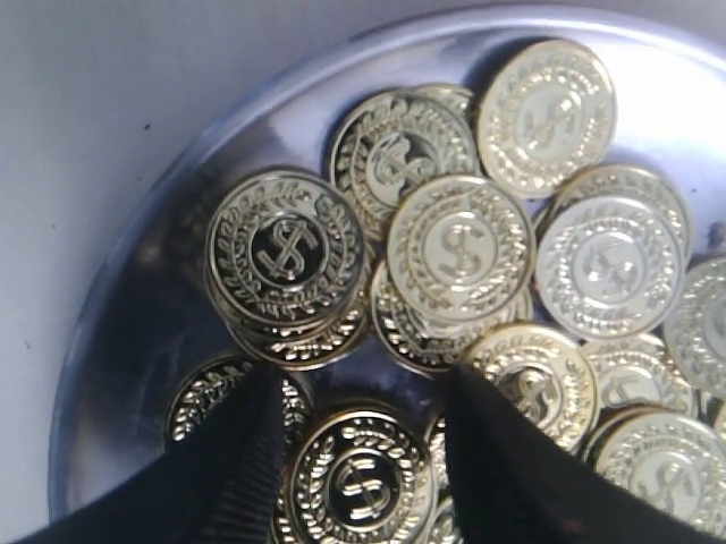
Please say if the gold coin at pixel <540, 368> is on the left or right of the tool. Answer: right
How close are the fingertips to the shiny silver plate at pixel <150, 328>, distance-wise (cm)? Leave out the unit. Answer: 4.9
Estimate how much forward motion is left before the fingertips draw level with the gold coin at pixel <540, 368>. Use cm. Leave out the unit. Answer: 1.0
